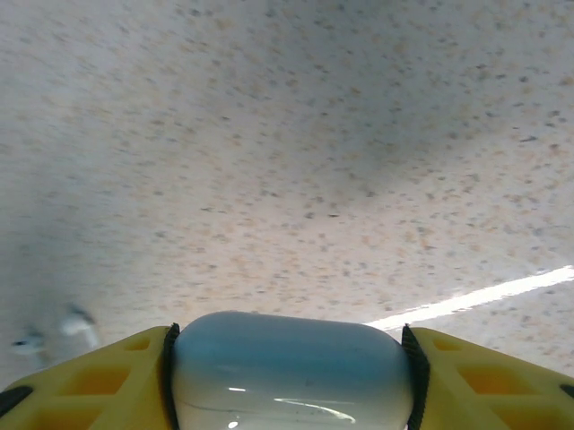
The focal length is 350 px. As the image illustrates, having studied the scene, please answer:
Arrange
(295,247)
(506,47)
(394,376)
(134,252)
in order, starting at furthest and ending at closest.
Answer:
(134,252) → (295,247) → (506,47) → (394,376)

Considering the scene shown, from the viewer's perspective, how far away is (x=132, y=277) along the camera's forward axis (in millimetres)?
233

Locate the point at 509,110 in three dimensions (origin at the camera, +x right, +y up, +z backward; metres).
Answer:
(0.086, 0.042, -0.135)

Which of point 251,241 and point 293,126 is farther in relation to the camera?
point 251,241

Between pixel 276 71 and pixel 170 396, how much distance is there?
139 mm

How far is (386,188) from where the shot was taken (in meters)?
0.160

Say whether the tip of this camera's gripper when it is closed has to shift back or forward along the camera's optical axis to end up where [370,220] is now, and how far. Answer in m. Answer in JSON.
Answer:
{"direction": "forward", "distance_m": 0.073}

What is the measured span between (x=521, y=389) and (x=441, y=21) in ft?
0.426

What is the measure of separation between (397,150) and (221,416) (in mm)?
124

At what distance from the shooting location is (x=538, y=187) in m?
0.138

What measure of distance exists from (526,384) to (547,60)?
119 millimetres

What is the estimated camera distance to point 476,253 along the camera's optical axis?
153mm

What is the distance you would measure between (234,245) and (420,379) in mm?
134

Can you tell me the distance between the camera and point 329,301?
18.6 centimetres

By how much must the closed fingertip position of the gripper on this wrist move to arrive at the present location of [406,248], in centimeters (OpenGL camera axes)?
(5.4, 2.1, -7.1)

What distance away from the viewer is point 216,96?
177 mm

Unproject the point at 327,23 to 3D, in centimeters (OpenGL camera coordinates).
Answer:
(1.7, 8.4, -14.9)

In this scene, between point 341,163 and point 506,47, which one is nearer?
point 506,47

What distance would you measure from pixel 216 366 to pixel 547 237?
0.141 m

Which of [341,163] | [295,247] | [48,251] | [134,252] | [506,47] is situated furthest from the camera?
[48,251]

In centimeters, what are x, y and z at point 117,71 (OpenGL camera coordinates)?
(-9.5, 8.2, -19.3)

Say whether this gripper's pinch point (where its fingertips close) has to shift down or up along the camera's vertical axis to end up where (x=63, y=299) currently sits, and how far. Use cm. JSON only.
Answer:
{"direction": "down", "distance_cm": 2.8}

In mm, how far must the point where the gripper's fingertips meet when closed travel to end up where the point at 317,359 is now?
18

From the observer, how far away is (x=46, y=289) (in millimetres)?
272

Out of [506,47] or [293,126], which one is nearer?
[506,47]

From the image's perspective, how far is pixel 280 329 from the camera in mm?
82

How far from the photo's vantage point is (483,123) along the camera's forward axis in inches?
5.48
